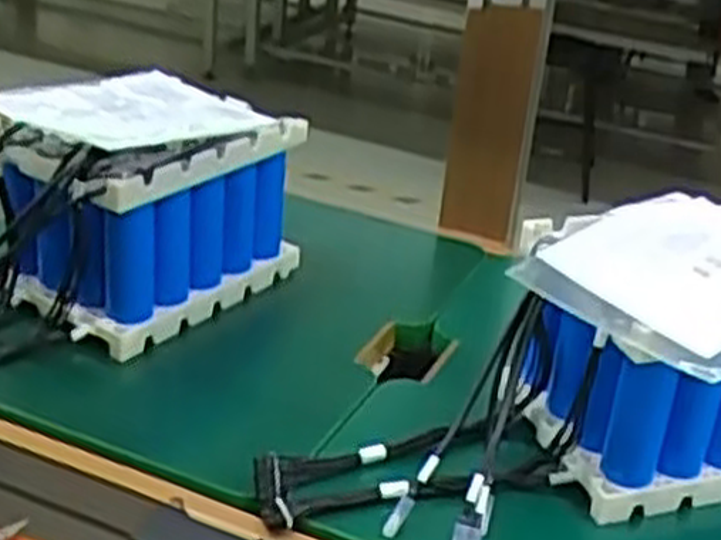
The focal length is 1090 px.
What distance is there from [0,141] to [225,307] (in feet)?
0.807

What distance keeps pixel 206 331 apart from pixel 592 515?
38.0 centimetres

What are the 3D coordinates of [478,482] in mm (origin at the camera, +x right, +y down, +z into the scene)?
(80, 145, 746)

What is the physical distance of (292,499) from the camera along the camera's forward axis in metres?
0.779

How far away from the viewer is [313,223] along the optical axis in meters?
1.116

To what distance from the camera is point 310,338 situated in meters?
1.004

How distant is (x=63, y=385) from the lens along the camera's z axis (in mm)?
893

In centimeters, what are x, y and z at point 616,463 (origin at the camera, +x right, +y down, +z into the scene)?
(19.0, 14.4, 81.0)

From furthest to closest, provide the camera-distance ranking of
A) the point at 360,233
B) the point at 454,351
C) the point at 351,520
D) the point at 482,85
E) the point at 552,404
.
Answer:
1. the point at 482,85
2. the point at 360,233
3. the point at 454,351
4. the point at 552,404
5. the point at 351,520

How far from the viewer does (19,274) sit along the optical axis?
974mm

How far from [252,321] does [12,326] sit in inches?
8.19

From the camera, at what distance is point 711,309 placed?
0.754 m

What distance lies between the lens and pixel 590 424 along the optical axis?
2.621 feet

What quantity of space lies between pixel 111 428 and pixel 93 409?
0.023 metres

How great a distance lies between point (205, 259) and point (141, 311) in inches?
3.15

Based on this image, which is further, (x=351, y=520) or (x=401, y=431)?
(x=401, y=431)

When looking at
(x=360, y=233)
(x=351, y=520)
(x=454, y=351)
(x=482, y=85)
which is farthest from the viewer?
(x=482, y=85)

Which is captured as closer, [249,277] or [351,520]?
[351,520]

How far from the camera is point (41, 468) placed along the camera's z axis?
2.722ft

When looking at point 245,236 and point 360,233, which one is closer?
point 245,236

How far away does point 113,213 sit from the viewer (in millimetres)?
868

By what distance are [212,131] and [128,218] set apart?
0.398ft

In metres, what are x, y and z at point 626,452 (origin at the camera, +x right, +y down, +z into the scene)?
(0.196, 0.135, 0.803)
